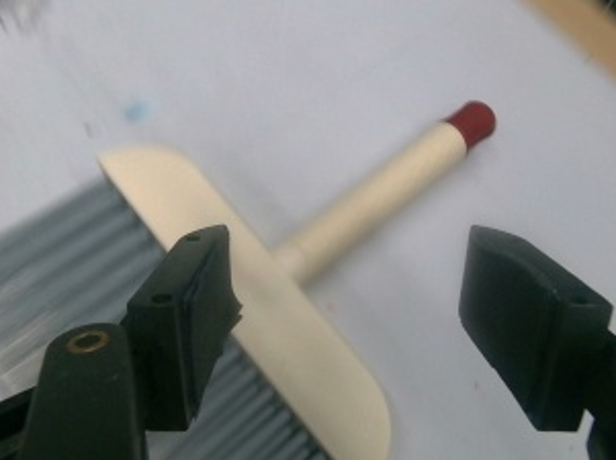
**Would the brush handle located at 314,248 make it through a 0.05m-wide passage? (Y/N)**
Y

